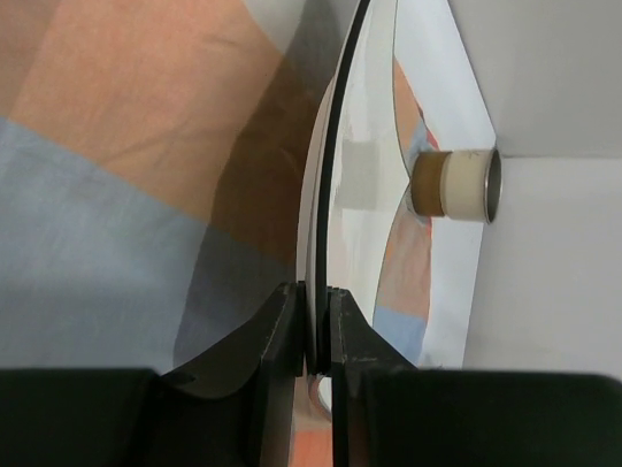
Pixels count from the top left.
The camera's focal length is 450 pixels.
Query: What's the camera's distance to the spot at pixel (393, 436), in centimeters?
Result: roughly 3.1 centimeters
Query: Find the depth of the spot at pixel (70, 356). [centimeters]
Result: roughly 17.3 centimeters
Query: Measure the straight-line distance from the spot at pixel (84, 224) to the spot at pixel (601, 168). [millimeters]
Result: roughly 846 millimeters
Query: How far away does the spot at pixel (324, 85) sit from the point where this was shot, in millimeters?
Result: roughly 293 millimeters
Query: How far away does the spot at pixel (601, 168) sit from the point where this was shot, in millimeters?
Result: roughly 765 millimeters
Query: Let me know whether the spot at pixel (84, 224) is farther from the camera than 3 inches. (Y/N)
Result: Y
